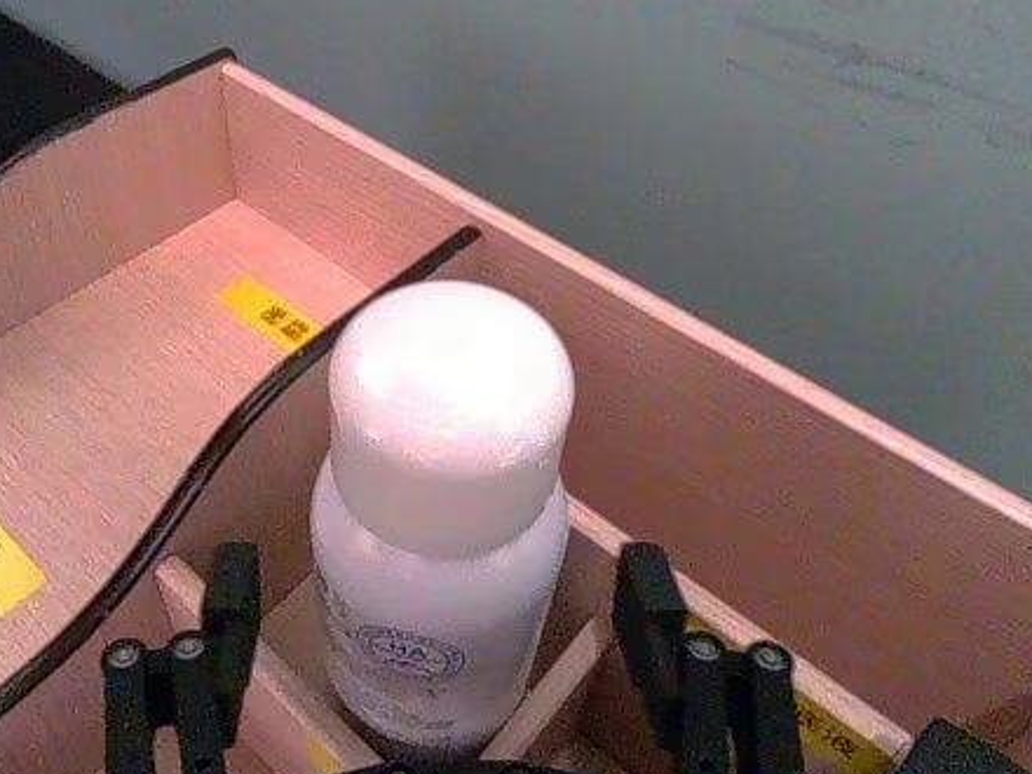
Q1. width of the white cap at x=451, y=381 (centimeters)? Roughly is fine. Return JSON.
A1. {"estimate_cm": 3}

